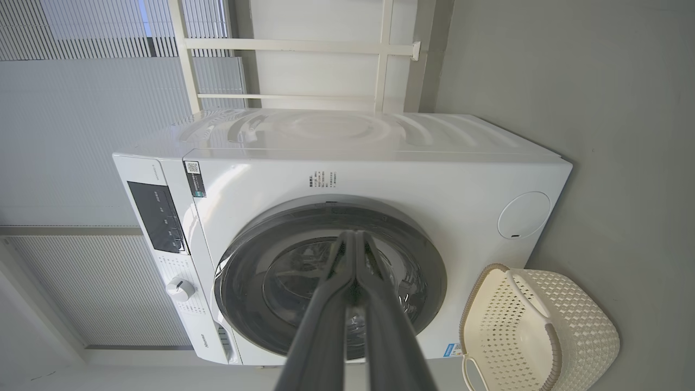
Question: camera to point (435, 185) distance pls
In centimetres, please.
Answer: 44.6 cm, roughly.

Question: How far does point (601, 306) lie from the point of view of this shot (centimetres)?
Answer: Roughly 40.3 cm.

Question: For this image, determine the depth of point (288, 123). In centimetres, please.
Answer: About 60.1 cm.

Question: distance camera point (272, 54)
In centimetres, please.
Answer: Around 106.5 cm.

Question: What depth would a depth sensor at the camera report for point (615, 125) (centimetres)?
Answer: I'd estimate 38.0 cm.

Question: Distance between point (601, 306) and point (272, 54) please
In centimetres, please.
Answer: approx 123.2 cm

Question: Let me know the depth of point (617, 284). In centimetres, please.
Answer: Its depth is about 38.1 cm.

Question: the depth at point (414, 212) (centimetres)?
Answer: 47.0 cm from the camera.

